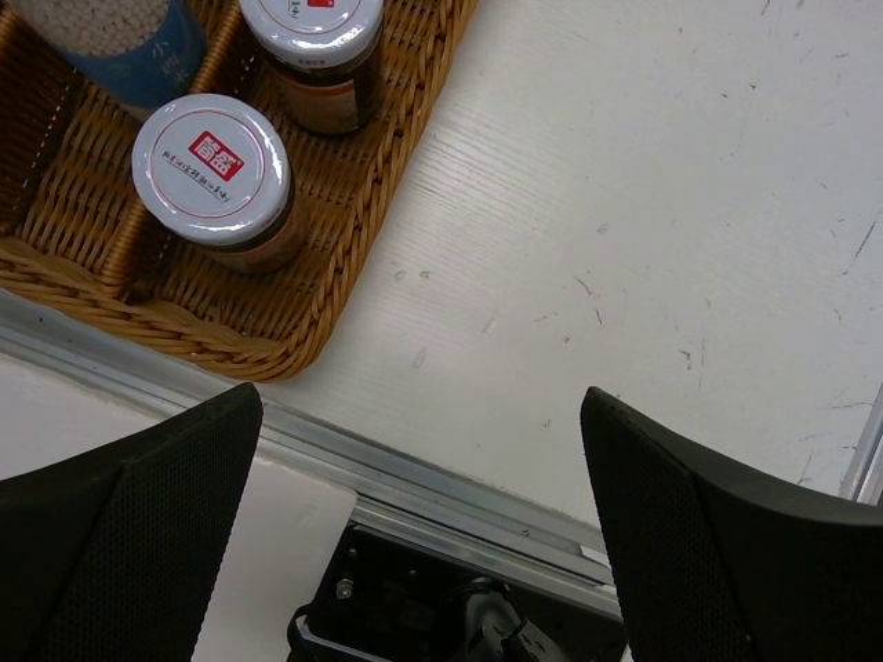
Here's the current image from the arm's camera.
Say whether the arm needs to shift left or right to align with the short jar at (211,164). left
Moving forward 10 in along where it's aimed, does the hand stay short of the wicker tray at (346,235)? nope
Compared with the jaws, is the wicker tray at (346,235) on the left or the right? left
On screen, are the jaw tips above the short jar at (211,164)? nope
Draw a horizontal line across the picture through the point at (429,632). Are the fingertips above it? yep
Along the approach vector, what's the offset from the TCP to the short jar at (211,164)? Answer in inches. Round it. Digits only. 4
